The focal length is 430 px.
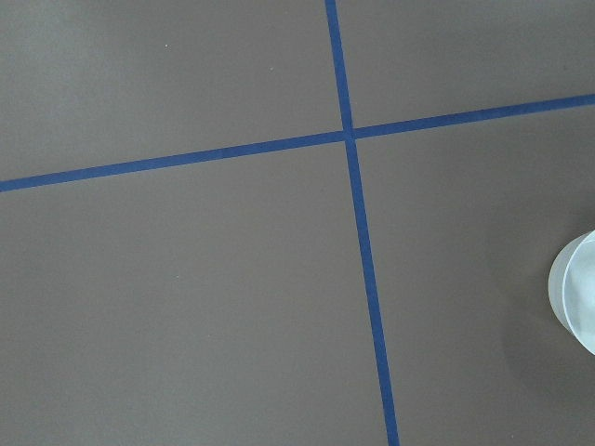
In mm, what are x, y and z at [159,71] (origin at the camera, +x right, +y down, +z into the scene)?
(-133, -148, 415)

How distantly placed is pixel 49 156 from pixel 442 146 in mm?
375

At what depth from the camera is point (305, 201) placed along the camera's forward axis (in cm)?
40.3

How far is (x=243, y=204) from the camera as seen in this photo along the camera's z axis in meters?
0.406

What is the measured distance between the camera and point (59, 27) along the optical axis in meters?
0.422

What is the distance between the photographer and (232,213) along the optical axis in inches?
15.97

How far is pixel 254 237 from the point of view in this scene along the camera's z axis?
40.4cm

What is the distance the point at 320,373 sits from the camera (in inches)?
15.57

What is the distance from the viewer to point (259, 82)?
0.410 metres

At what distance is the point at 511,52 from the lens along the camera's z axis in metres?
0.399

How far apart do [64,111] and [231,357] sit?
0.286 m

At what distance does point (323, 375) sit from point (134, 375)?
6.95 inches

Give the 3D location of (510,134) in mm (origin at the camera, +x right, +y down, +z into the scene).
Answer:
(196, -83, 396)

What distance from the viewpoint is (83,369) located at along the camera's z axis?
16.01 inches

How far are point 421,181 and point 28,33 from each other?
16.10 inches

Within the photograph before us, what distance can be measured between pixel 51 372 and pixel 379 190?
13.93 inches

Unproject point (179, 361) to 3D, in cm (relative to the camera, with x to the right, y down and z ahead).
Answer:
(-11.0, 12.8, 40.2)

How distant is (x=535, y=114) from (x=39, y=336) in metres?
0.509
